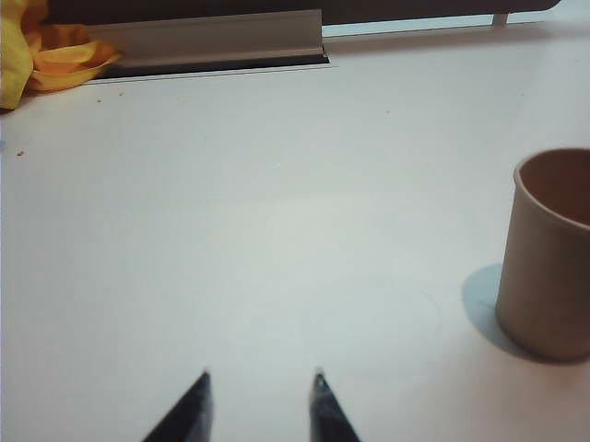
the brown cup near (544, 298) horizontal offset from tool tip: right: 12 centimeters
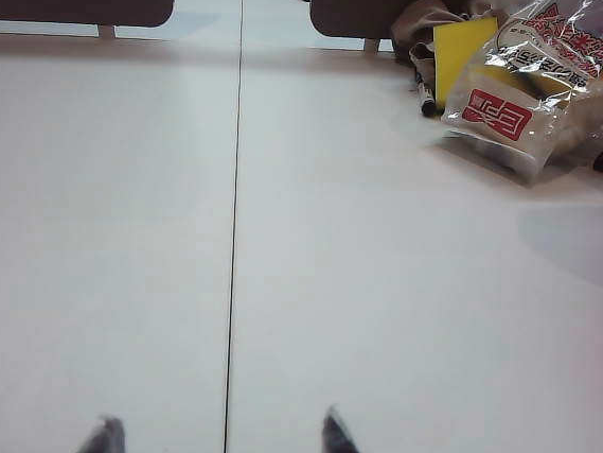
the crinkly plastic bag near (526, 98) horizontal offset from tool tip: right: 23 centimeters
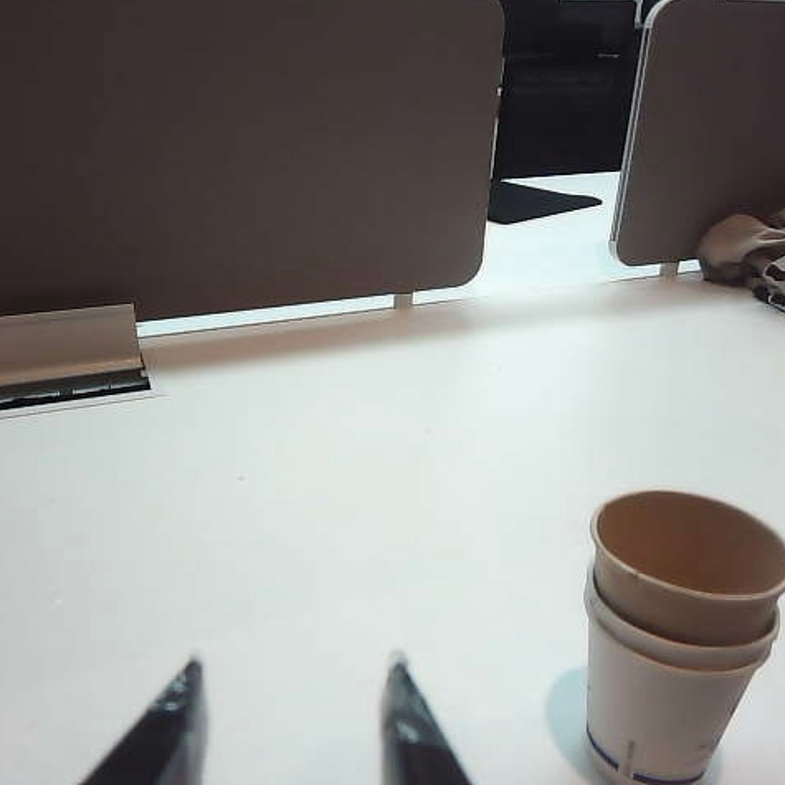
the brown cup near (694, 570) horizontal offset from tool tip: right: 15 centimeters
